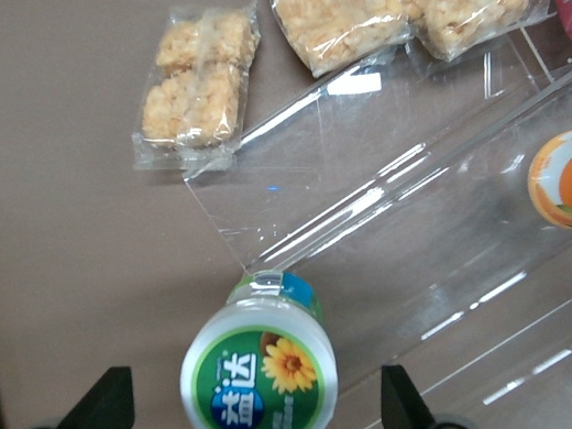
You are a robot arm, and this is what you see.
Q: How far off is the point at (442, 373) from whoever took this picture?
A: 31.8 centimetres
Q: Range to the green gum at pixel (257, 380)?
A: 14.2 centimetres
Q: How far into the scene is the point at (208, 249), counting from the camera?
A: 31.5 centimetres
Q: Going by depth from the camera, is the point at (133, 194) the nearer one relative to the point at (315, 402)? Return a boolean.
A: false
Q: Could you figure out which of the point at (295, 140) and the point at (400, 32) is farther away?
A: the point at (295, 140)
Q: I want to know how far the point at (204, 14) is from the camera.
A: 28.6 centimetres
